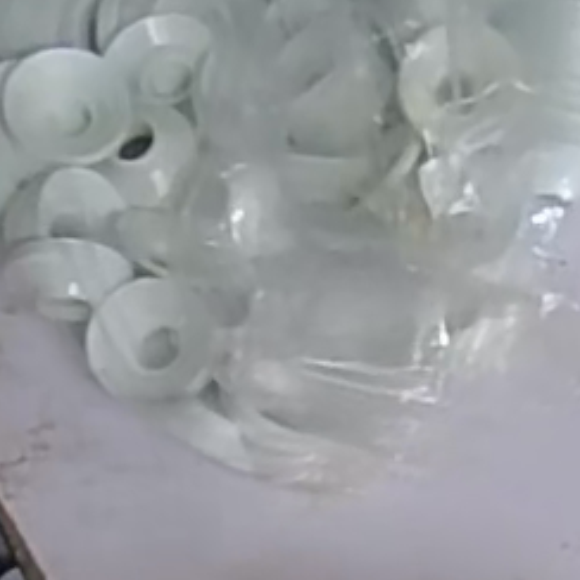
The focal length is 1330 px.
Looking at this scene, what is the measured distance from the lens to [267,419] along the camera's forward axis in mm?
599

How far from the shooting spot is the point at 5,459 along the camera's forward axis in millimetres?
620

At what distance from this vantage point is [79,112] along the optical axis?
654mm

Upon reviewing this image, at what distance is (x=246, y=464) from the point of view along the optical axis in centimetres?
59.4

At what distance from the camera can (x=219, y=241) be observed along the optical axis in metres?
0.614

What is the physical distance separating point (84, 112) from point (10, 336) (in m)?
0.113

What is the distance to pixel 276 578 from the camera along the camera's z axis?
58.9 cm

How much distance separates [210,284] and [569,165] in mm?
177

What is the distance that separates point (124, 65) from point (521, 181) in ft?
0.659

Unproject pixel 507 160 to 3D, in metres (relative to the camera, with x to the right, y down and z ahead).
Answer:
(0.099, -0.059, 0.608)

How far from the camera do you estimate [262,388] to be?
23.70 inches

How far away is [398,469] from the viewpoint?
0.606 meters

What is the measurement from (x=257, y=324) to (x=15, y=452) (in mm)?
128

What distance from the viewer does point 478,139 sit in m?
0.599

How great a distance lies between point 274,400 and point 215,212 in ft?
0.299

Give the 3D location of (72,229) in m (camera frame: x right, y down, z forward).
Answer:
(-0.102, -0.028, 0.637)

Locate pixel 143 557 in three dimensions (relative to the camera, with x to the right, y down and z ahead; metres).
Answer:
(-0.066, 0.120, 0.596)

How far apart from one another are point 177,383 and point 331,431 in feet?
0.241
